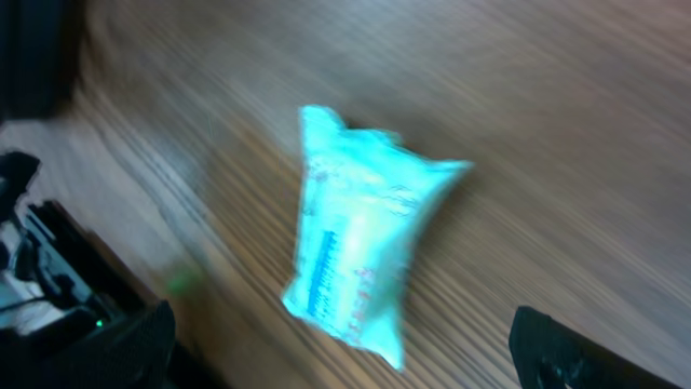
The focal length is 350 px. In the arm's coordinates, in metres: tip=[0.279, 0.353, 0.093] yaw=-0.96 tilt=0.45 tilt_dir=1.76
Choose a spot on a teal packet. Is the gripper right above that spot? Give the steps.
Teal packet: at (375, 188)
Where the gripper would land: (405, 236)
Offset right in the image ~ -0.014 m
Offset up in the image ~ 0.021 m
Image right, in the arm's axes = (cos(yaw), sin(yaw)) = (cos(-0.96), sin(-0.96)) = (0.574, -0.819)
Image up, in the arm's axes = (-sin(yaw), cos(yaw)) = (0.819, 0.574)
Move = offset right * image right + offset up * image up = -0.014 * (0.574, -0.819) + 0.021 * (0.819, 0.574) = (0.009, 0.024) m
New position = tip + move = (0.279, 0.353) + (0.009, 0.024) = (0.288, 0.377) m
Distance to move = sqrt(0.009**2 + 0.024**2) = 0.026 m
Lined up (within 0.02 m)? 0.026 >= 0.02, so no
